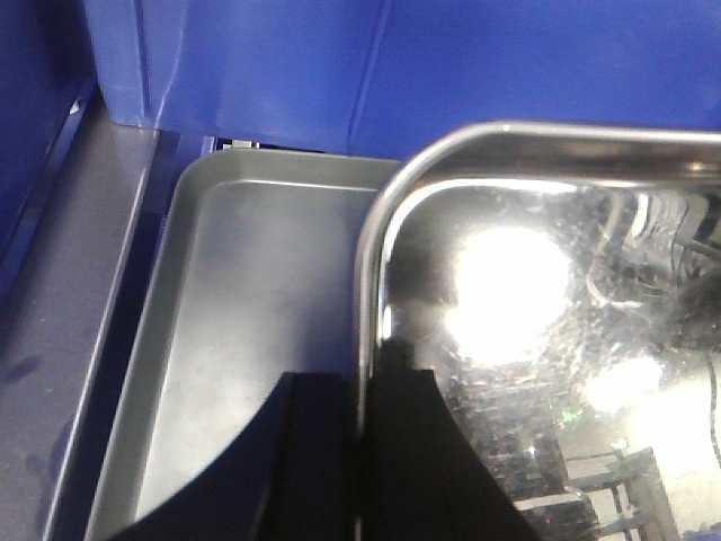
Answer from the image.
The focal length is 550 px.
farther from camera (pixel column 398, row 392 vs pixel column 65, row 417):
pixel column 65, row 417
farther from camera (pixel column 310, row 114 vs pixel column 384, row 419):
pixel column 310, row 114
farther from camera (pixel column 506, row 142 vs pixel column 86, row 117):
pixel column 86, row 117
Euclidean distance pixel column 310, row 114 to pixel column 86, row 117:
0.111 m
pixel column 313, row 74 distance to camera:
0.267 m
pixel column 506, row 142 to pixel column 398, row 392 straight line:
0.092 m
